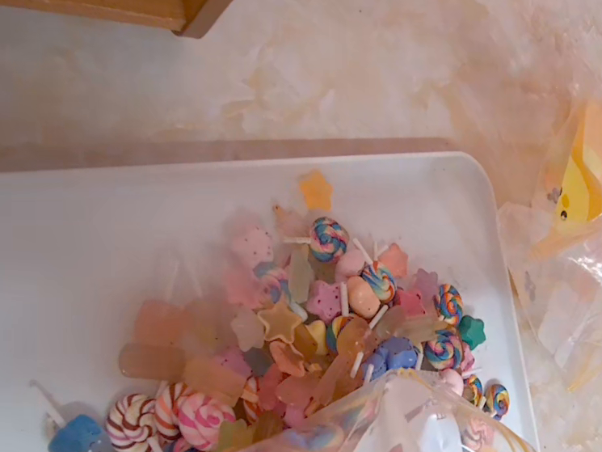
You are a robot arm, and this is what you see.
So how far is point (18, 111) from point (34, 213) (centimetres)? Tell me briefly. -> Just about 4.2cm.
Depth reading at point (147, 84) (centimetres)? Answer in a sentence. -> The depth is 30.2cm.
Estimate the distance from the camera to point (18, 111). Give it in centimetres. Tell me briefly. -> Close to 27.1cm.
Looking at this photo, is point (34, 213) farther from the camera than point (469, 204)? -> No
How far is point (233, 425) from me, looking through this camera (centimetres)? Tell me briefly. -> Approximately 25.5cm.
Of point (557, 14) and point (305, 225), which sits deeper in the scene? Answer in a sentence. -> Point (557, 14) is deeper.
